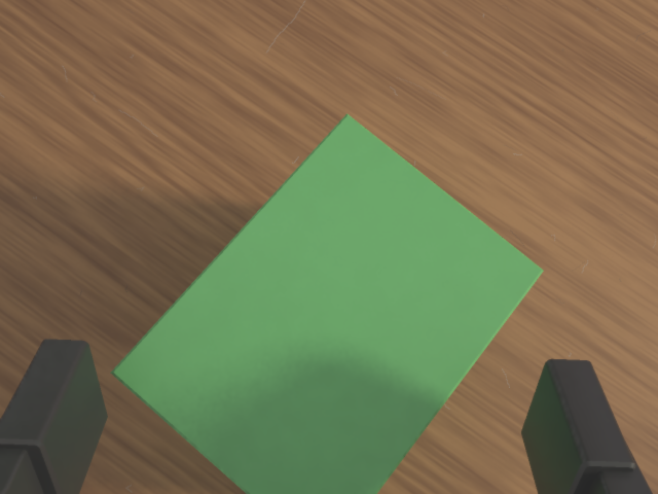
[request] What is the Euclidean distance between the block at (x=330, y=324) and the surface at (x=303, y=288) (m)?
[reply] 0.009 meters
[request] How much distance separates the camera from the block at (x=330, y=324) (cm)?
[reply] 12.2 centimeters
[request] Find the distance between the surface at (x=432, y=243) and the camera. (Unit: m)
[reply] 0.127 meters
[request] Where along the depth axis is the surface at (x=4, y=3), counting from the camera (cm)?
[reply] 21.3 centimeters
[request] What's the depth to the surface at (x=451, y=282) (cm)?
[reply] 12.5 centimeters
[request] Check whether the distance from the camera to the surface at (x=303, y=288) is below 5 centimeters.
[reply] no
